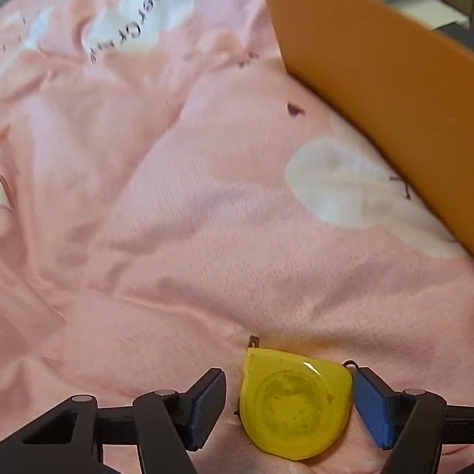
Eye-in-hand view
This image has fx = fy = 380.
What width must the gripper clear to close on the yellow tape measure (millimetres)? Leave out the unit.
53
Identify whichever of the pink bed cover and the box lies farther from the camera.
pink bed cover
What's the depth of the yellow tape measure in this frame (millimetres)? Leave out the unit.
170
